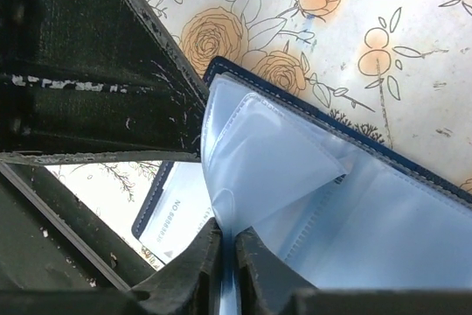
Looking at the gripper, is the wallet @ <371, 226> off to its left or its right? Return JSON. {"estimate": "right"}
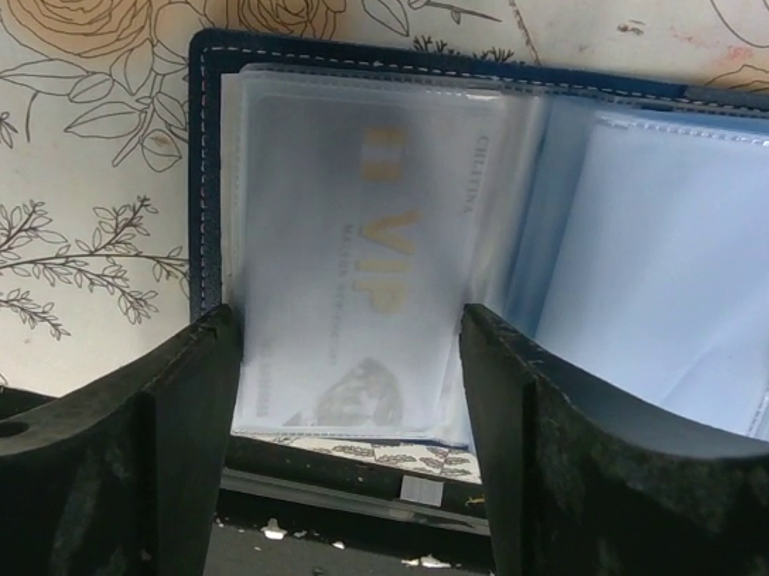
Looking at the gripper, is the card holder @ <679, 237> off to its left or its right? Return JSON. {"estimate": "right"}
